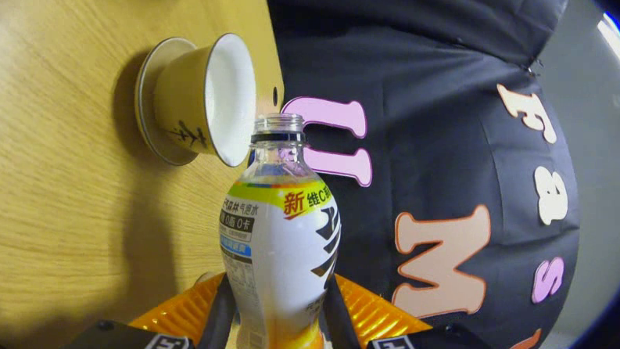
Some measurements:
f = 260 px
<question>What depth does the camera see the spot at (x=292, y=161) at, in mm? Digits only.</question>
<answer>108</answer>
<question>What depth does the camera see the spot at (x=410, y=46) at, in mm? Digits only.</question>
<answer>728</answer>
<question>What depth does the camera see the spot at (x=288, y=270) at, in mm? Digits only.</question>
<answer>91</answer>
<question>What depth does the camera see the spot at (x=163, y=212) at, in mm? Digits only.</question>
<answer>148</answer>
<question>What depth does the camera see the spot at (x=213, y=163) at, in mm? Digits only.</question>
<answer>236</answer>
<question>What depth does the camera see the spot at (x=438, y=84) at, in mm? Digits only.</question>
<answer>757</answer>
